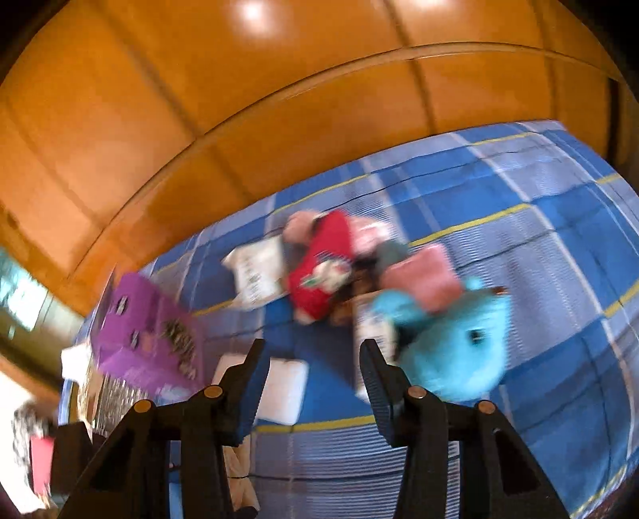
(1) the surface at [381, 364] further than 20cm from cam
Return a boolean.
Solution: False
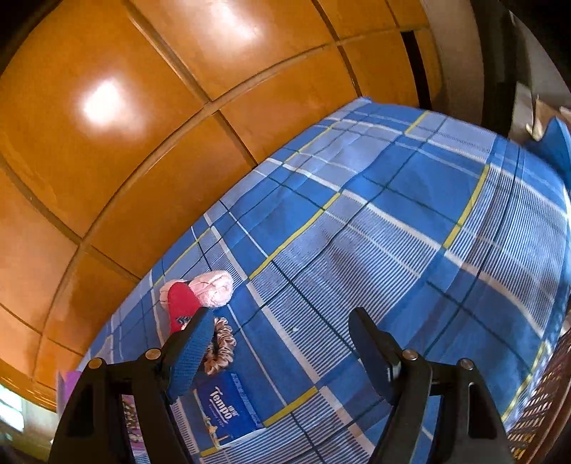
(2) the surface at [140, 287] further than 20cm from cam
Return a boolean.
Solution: True
